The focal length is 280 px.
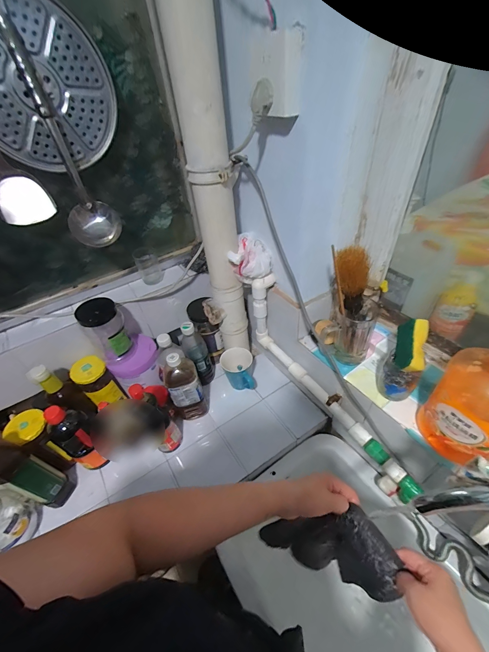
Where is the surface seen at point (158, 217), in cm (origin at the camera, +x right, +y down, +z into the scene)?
(-22.6, -27.8, 76.9)

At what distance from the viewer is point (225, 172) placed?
523mm

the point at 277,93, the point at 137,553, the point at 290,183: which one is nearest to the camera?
the point at 137,553

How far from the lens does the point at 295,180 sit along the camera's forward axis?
50.6cm

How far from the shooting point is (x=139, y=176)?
0.701 meters

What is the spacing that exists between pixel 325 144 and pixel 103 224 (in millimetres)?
450

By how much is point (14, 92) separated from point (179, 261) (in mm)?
431

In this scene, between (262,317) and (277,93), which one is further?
(262,317)

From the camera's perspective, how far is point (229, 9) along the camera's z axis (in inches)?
18.41

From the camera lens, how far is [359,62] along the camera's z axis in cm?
41.5

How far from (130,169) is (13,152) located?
212mm

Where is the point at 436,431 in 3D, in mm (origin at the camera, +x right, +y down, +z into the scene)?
(324, 181, 456)

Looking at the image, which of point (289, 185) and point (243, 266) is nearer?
point (289, 185)

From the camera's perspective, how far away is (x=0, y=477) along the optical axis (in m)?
0.499

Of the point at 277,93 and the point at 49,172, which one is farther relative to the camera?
the point at 49,172

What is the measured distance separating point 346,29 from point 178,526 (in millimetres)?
648

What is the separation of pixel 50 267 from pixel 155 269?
24.1cm

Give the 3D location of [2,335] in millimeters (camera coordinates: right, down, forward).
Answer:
(-568, 28, 673)

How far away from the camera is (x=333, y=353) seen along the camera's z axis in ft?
2.062

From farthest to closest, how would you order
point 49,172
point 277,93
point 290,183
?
point 49,172
point 290,183
point 277,93

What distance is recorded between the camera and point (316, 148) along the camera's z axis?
47.2cm

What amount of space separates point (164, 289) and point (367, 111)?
1.847 ft

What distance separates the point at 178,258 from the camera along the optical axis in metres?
0.831
